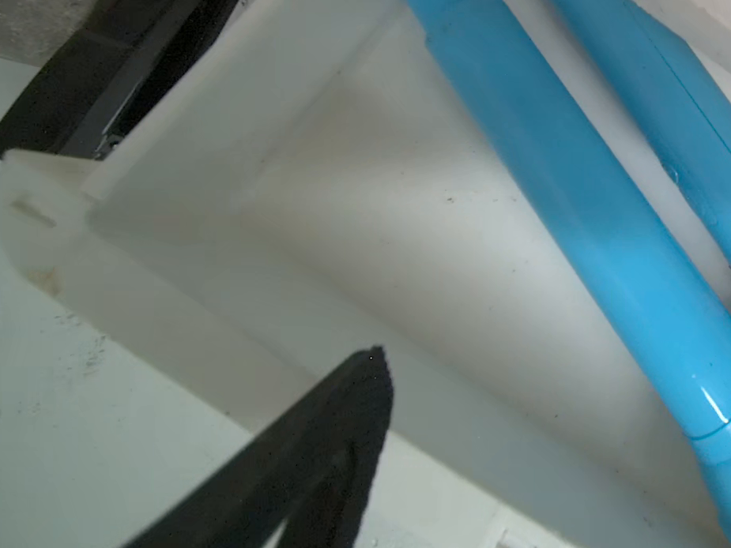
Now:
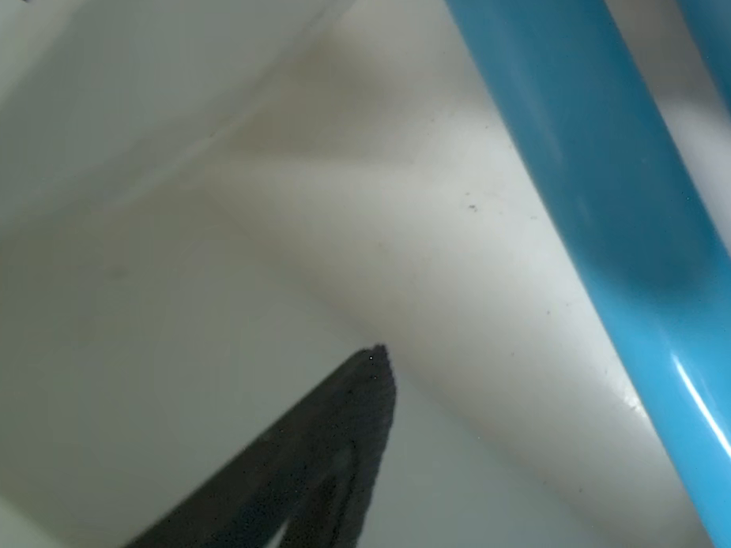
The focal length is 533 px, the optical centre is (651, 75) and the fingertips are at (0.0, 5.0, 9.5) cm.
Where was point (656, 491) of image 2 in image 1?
[617, 402]
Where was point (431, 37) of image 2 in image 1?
[418, 77]
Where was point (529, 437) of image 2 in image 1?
[512, 376]
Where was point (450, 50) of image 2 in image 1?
[433, 82]
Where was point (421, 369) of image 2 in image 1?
[421, 336]
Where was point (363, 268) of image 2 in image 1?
[370, 259]
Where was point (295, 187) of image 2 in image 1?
[315, 205]
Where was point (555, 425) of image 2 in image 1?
[532, 360]
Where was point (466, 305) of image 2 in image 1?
[451, 276]
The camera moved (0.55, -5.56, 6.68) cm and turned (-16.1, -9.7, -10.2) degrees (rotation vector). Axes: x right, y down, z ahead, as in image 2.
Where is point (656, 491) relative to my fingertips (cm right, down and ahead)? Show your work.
Same point in image 1: (617, 402)
Lens distortion: small
Without the rotation = (617, 402) rotated by (16.1, 9.7, 10.2) degrees = (668, 220)
Parallax in y = 220 - 491 = -271 px
Pixels from centre = 220 - 75 = 145 px
Depth = (focal length * move down - pixels from centre * move ahead) / parallax = (533 * (-5.56) - 145 * 6.68) / (-271) = (-2963.48 - 968.6) / (-271) = -3932.08 / (-271) = 14.5 cm
Right of the camera: about 0.1 cm
Down from the camera: about 10.6 cm
Offset = (right, down, depth) - fingertips = (0.1, 10.6, 14.5) - (0.0, 5.0, 9.5) = (0.1, 5.6, 5.0) cm
Between the fingers? no
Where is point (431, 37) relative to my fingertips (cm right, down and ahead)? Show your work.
Same point in image 1: (418, 77)
Lens distortion: small
Without the rotation = (418, 77) rotated by (16.1, 9.7, 10.2) degrees = (527, -106)
Parallax in y = -106 - 37 = -143 px
Pixels from centre = -106 - 75 = -181 px
Depth = (focal length * move down - pixels from centre * move ahead) / parallax = (533 * (-5.56) - (-181) * 6.68) / (-143) = (-2963.48 - (-1209.08)) / (-143) = -1754.4 / (-143) = 12.3 cm
Right of the camera = (x - centre x) * depth / focal length = (431 - 651) * 12.3 / 533 = -5.1 cm
Down from the camera = (y - centre y) * depth / focal length = (37 - 75) * 12.3 / 533 = -0.9 cm
Offset = (right, down, depth) - fingertips = (-5.1, -0.9, 12.3) - (0.0, 5.0, 9.5) = (-5.1, -5.9, 2.8) cm
Between the fingers? no
